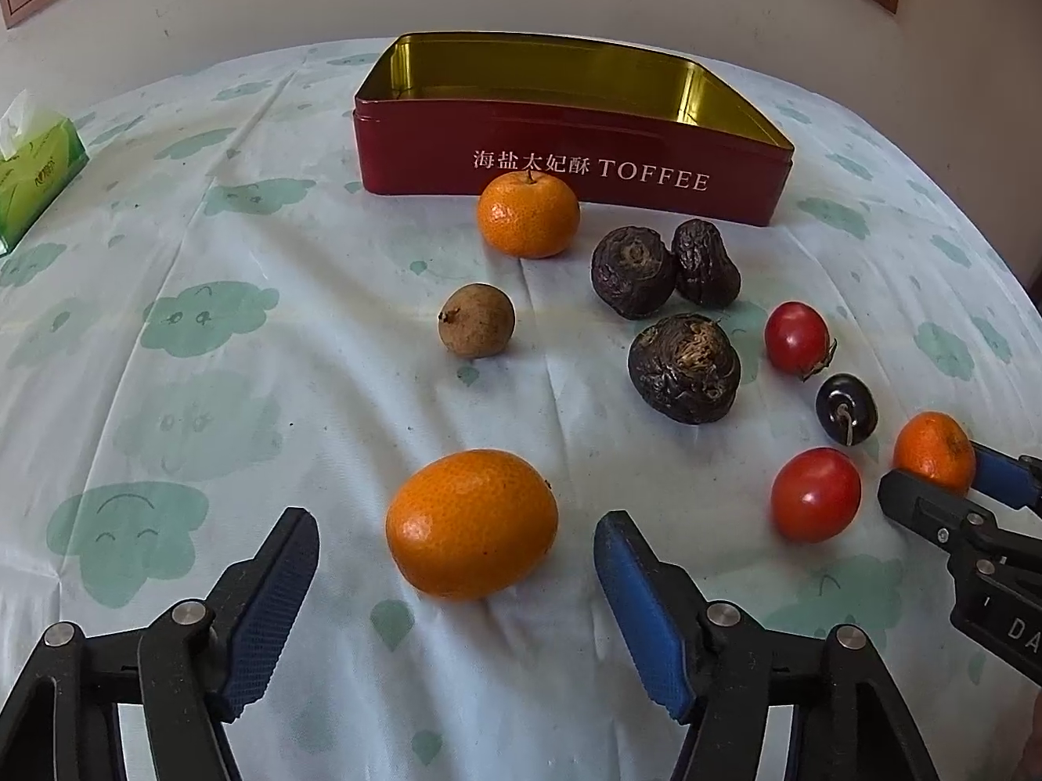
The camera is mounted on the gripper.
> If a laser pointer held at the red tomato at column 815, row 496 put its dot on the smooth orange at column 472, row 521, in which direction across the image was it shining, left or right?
left
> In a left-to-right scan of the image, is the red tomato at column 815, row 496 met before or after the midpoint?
after
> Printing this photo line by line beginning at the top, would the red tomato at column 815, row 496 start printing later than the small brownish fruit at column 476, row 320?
yes
